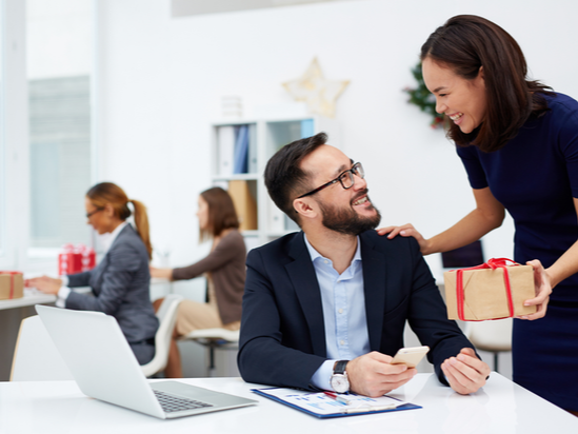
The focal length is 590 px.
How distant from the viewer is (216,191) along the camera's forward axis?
141 inches

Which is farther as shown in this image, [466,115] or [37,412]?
[466,115]

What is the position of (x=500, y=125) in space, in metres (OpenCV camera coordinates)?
(0.49, -0.21, 1.36)

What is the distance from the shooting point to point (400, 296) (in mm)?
1525

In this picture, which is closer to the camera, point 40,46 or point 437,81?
point 437,81

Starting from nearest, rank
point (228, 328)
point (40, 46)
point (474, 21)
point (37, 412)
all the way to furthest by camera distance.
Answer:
point (37, 412)
point (474, 21)
point (228, 328)
point (40, 46)

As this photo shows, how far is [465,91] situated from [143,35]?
376 cm

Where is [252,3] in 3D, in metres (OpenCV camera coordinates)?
(-0.20, -1.18, 3.25)

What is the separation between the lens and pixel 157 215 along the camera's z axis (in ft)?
14.9

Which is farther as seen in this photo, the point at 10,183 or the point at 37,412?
the point at 10,183

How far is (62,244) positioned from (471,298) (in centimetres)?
363

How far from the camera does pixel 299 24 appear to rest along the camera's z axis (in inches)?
165

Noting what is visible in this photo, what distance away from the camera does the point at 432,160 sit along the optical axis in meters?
3.87

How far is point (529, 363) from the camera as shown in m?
1.53

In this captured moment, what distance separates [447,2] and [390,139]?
956 mm

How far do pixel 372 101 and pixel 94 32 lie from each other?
227cm

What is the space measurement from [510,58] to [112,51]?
13.0 feet

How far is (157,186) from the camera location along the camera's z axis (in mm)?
4538

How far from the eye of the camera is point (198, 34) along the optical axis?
4.49 m

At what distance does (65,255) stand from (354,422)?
301cm

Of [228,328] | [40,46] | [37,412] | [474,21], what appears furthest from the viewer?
[40,46]

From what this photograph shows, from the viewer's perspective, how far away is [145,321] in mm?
2925

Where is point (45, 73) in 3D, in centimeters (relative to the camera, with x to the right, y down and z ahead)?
(-168, -99, 405)
